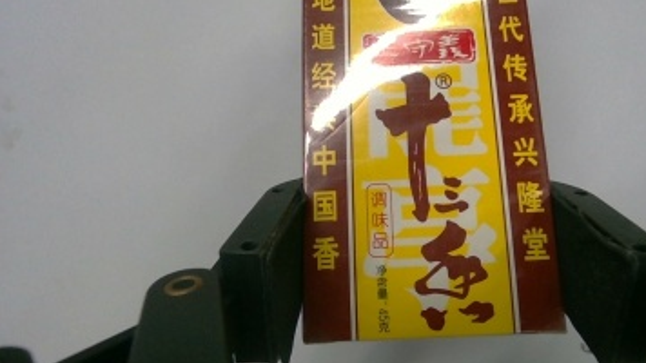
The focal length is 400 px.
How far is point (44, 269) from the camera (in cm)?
17.4
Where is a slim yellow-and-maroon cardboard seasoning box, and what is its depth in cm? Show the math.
Location: (432, 253)
Opposite edges: (305, 155), (545, 155)
Size in the image = 545 − 305 = 240 px
Real size ≈ 5.1 cm
Depth = focal length × real size / size in the image = 400 × 5.1 / 240 = 8.5 cm
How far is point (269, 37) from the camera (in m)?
0.191
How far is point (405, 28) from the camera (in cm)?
9.1
